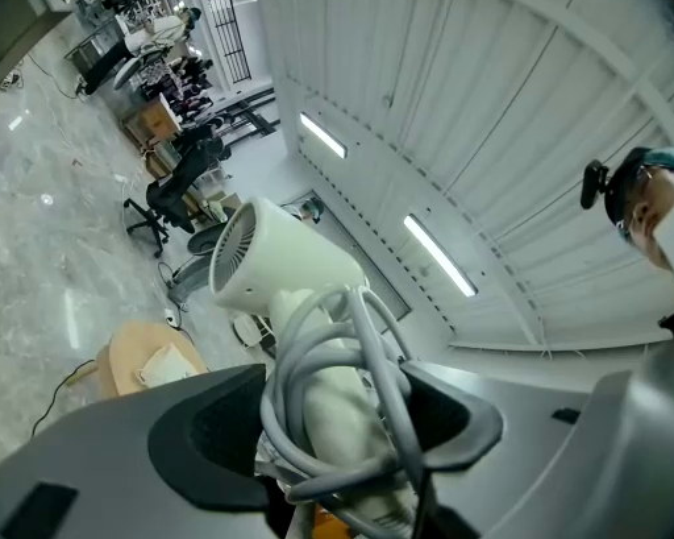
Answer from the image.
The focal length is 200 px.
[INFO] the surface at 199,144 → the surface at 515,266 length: 3.2 meters
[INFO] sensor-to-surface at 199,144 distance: 1.4 meters
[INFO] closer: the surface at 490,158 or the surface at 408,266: the surface at 490,158
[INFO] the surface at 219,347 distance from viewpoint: 1.8 meters
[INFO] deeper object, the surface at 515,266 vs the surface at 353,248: the surface at 353,248
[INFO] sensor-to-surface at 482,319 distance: 2.5 meters
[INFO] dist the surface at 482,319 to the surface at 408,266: 1.5 meters
